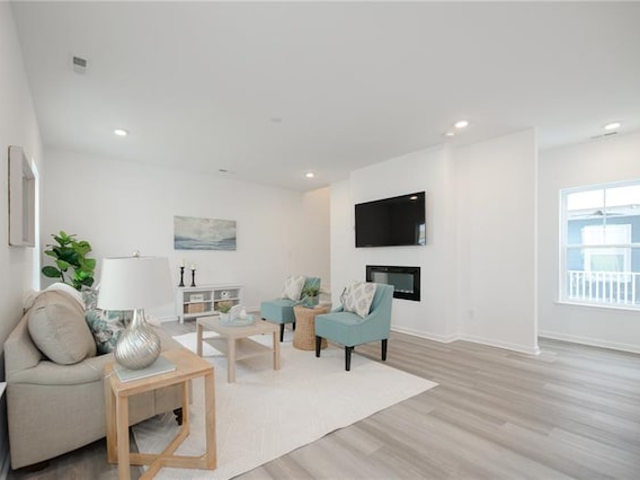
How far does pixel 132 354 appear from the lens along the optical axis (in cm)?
161

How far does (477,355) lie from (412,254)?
159 cm

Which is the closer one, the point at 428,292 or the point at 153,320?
the point at 153,320

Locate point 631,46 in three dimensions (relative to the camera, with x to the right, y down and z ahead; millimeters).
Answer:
(2257, -1404, 2425)

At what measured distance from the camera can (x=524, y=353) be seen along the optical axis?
12.9 ft

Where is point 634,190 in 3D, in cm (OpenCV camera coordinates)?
(394, -62, 419)

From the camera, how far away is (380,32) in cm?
220

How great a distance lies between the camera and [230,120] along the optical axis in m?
3.60

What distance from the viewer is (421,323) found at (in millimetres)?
4654

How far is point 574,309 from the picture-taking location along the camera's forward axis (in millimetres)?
4560

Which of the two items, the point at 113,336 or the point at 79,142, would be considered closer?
the point at 113,336

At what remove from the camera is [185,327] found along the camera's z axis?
16.5ft

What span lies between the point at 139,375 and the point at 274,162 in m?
4.20

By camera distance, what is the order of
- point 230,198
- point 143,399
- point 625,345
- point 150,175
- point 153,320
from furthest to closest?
point 230,198 > point 150,175 > point 625,345 > point 153,320 > point 143,399

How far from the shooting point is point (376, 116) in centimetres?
357

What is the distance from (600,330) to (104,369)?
18.1 ft

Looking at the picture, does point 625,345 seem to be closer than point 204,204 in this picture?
Yes

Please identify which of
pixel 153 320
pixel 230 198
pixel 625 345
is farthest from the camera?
pixel 230 198

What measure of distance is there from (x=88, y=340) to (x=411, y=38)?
292 cm

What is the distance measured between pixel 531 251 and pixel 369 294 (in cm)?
211

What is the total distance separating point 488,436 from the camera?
2.12 m

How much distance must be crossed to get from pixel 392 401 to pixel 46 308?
2.43 meters

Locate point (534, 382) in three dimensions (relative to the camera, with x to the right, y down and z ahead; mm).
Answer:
(1965, 1307, 3035)
